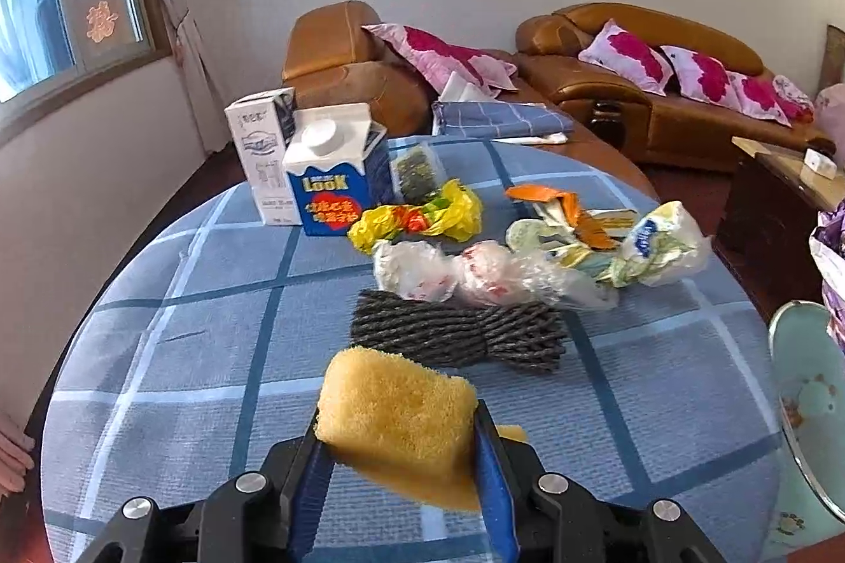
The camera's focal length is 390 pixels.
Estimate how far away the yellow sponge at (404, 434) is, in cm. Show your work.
Real size ≈ 3.4 cm
Edge pixels: (385, 487), (428, 369)
Apparent size = √((428 − 385)² + (487 − 369)²) = 126 px
Depth = focal length × real size ÷ apparent size = 390 × 3.4 ÷ 126 = 10.5 cm
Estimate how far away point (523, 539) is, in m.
0.062
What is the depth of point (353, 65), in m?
1.007
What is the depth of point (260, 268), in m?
0.323
